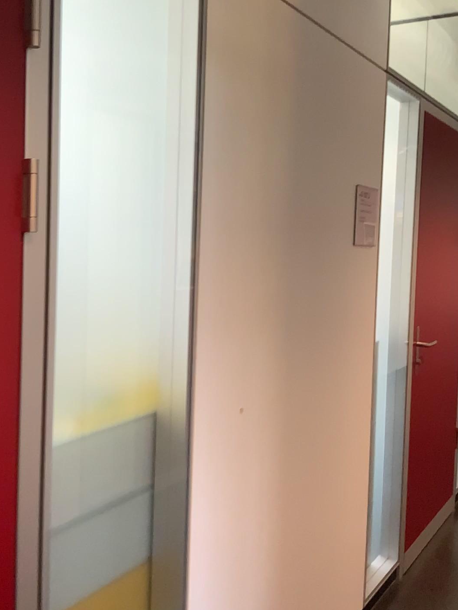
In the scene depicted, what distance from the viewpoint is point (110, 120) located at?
1444mm

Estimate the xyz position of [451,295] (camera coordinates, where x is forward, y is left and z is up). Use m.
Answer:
(3.72, -1.18, 0.05)

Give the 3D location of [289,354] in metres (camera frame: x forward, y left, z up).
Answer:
(2.07, -0.18, -0.14)

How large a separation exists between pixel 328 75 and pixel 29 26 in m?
1.28

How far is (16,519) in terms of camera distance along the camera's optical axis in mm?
1179

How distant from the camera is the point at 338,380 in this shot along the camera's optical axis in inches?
96.1

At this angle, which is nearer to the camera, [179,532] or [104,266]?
[104,266]

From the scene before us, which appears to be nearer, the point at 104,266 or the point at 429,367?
the point at 104,266

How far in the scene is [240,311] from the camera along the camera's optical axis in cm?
180

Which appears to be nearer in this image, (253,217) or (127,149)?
(127,149)

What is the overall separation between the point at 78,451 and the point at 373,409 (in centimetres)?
165

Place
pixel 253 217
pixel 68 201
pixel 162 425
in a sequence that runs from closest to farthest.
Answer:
pixel 68 201
pixel 162 425
pixel 253 217

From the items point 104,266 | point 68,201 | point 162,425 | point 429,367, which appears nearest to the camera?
point 68,201

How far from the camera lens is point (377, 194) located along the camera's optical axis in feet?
8.80

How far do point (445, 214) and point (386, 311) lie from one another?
1053 mm

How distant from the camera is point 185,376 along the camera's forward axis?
1.61 metres

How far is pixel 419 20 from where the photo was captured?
14.7ft

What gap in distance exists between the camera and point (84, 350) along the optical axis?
4.73 feet

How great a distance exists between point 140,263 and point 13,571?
0.71 metres

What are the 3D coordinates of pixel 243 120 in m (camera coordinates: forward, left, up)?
(1.73, -0.04, 0.47)

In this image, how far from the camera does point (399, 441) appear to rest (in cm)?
321

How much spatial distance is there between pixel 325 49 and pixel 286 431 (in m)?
1.19

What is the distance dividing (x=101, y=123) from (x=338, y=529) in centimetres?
177
